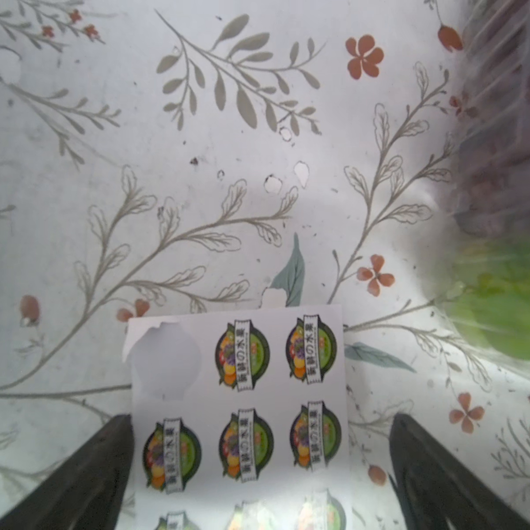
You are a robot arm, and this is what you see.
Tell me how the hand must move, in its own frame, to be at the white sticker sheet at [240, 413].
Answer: left: 0.9 centimeters; up: 0.1 centimeters; forward: 0.5 centimeters
